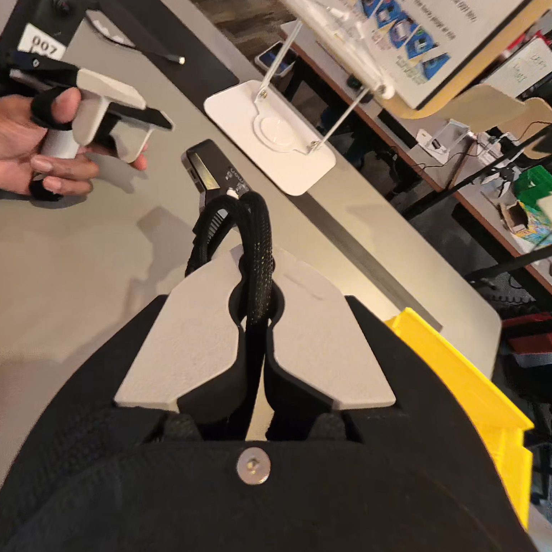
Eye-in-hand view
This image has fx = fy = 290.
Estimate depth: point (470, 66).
Approximately 36.2 centimetres.

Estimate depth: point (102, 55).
Approximately 41.1 centimetres.

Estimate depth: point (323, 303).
Approximately 9.3 centimetres.

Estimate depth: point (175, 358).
Approximately 7.3 centimetres.

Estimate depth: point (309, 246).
Approximately 46.0 centimetres.

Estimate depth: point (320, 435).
Approximately 5.9 centimetres.

